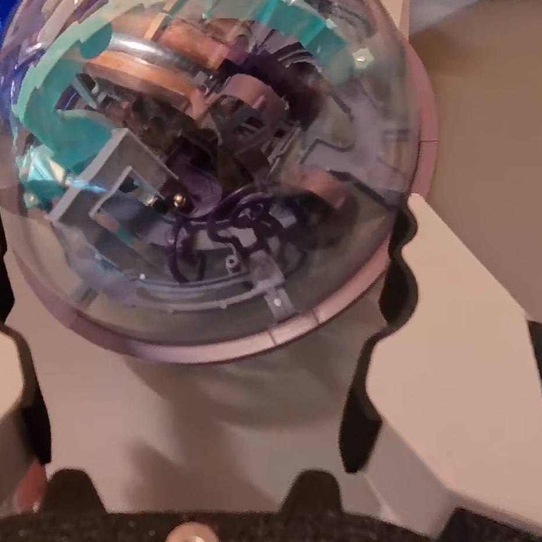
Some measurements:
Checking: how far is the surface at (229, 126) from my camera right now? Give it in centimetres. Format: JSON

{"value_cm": 12.1}

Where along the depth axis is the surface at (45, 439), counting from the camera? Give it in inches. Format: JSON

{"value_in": 3.0}

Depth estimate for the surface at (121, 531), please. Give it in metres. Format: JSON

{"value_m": 0.052}

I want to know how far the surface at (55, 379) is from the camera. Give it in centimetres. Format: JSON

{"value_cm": 21.8}

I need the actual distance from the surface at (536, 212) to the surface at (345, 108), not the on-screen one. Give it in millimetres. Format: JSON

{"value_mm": 173}

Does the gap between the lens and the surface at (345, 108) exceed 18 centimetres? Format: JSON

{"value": false}

